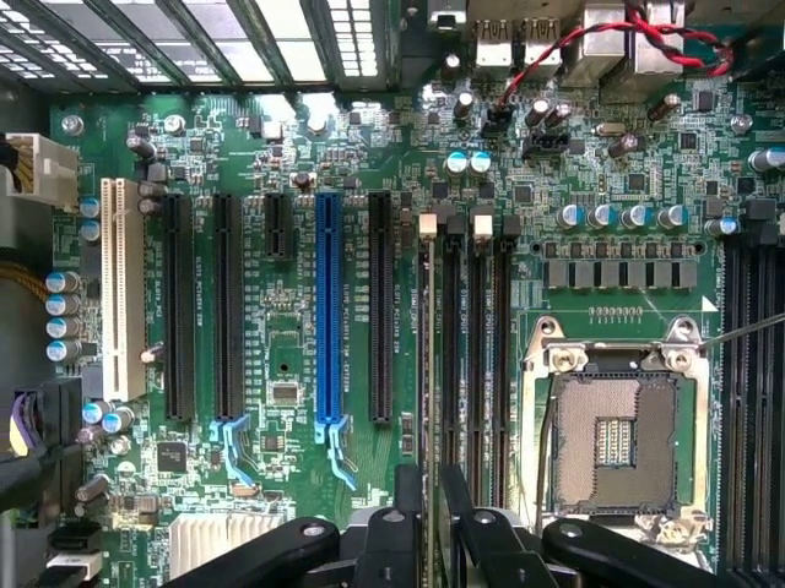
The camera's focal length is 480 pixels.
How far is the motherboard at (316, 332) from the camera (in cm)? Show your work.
Real size ≈ 27.0 cm
Endpoints: (54, 341), (722, 320)
Apparent size = √((722 − 54)² + (341 − 320)²) = 668 px
Depth = focal length × real size / apparent size = 480 × 27.0 / 668 = 19.4 cm
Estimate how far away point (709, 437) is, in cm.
19.7
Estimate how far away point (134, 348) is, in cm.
18.9
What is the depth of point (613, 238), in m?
0.20
